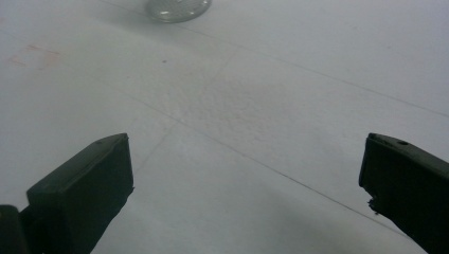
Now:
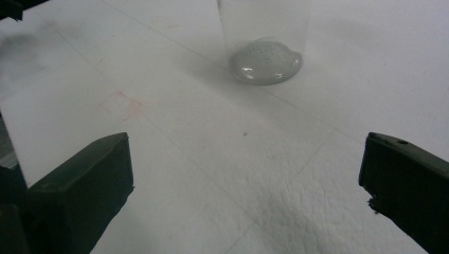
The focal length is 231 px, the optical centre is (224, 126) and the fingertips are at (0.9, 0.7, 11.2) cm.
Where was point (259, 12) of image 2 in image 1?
out of view
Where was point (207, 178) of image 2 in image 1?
[133, 99]
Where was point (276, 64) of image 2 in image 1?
[188, 4]
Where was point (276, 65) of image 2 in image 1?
[189, 5]
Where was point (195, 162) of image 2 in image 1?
[120, 90]
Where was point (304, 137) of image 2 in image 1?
[215, 55]
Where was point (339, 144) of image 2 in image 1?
[243, 56]
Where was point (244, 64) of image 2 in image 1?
[159, 7]
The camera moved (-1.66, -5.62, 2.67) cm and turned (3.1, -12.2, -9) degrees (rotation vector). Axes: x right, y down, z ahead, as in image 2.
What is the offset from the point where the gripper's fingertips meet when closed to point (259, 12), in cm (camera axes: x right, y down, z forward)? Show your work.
Same point in image 1: out of view, so can't triangulate
Depth ≈ 17.0 cm
Right of the camera = (x - centre x) × depth / focal length = (259 - 224) × 17.0 / 231 = 2.6 cm
Down from the camera = (y - centre y) × depth / focal length = (12 - 126) × 17.0 / 231 = -8.4 cm
Offset = (right, down, depth) - fingertips = (2.6, -8.4, 17.0) - (0.9, 0.7, 11.2) = (1.7, -9.1, 5.8) cm
Is that point where the fingertips would close? no
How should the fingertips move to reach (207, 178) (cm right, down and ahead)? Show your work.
Same point in image 1: (133, 99)
Lens distortion: small
Corrected for the turn = (133, 99) rotated by (-3.1, 12.2, 9) degrees = (190, 103)
Disparity in y = 103 - 178 = -75 px
Pixels from centre = 103 - 126 = -23 px
Depth = (focal length × move down - pixels from centre × move ahead) / disparity = (231 × (-5.62) - (-23) × 2.67) / (-75) = (-1298.22 - (-61.41)) / (-75) = -1236.81 / (-75) = 16.5 cm
Right of the camera = (x - centre x) × depth / focal length = (207 - 224) × 16.5 / 231 = -1.2 cm
Down from the camera = (y - centre y) × depth / focal length = (178 - 126) × 16.5 / 231 = 3.7 cm
Offset = (right, down, depth) - fingertips = (-1.2, 3.7, 16.5) - (0.9, 0.7, 11.2) = (-2.1, 3.0, 5.3) cm
Is that point where the fingertips would close? no
